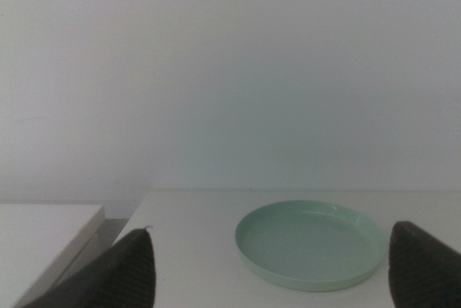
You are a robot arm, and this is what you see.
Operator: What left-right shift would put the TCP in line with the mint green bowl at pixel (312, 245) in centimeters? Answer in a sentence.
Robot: To line the gripper up with the mint green bowl, it needs to move 6.4 cm to the right.
